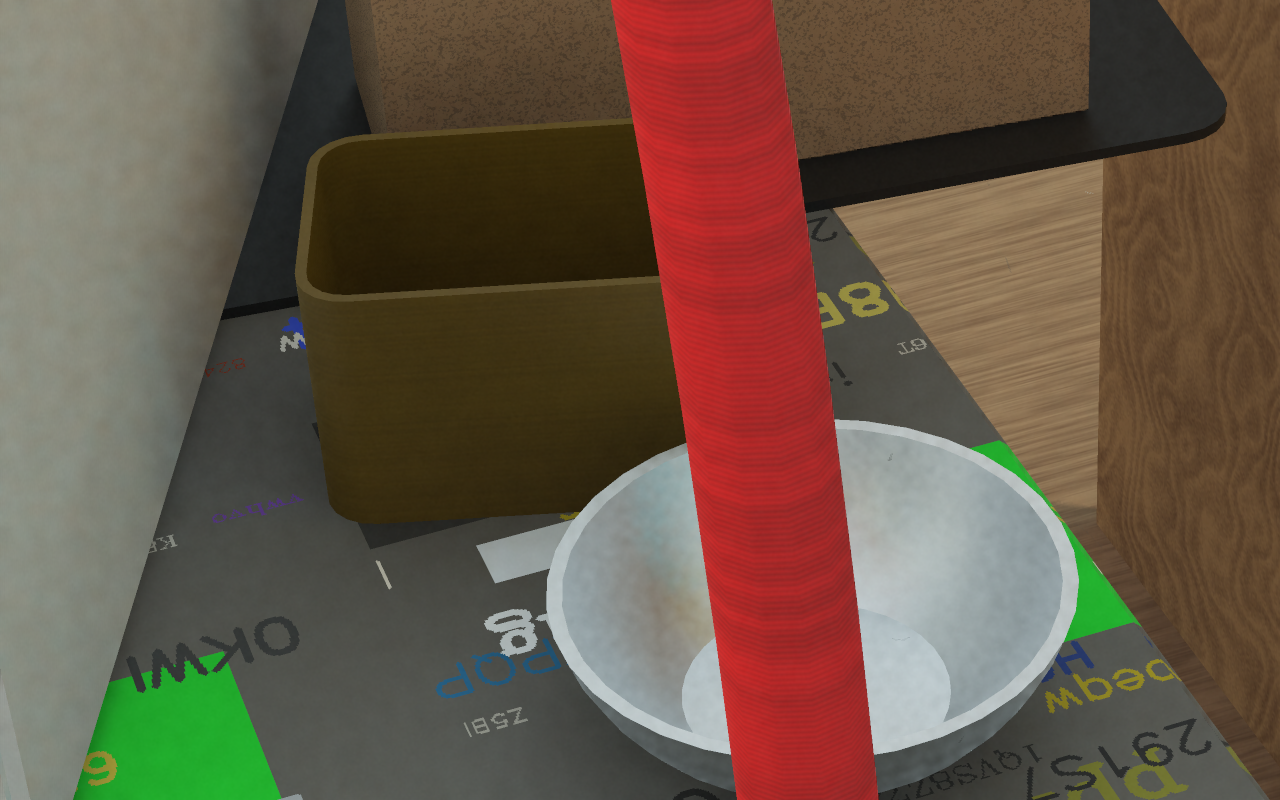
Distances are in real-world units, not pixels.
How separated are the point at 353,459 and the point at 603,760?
0.094 m

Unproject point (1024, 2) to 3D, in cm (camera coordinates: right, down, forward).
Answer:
(9.0, -9.3, 81.3)

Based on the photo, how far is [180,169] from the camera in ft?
2.465

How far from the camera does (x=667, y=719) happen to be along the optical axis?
0.665m

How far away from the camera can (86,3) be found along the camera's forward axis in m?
0.675

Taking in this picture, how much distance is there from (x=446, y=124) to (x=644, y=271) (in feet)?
0.218

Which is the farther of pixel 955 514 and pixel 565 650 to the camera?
pixel 955 514

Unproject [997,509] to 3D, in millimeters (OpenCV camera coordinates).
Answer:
(70, 21, 679)

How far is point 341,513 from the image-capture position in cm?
73.3

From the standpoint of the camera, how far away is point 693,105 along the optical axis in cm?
30.2

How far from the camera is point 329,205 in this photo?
0.747 meters

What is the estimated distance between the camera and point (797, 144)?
0.823 meters

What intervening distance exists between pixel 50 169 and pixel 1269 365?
0.853 m

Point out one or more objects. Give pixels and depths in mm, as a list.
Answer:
- bowl [923,593]: 688 mm

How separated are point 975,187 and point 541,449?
1200 mm

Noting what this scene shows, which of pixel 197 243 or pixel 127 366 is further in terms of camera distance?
pixel 197 243

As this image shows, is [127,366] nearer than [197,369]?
Yes

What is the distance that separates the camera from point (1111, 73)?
849 mm
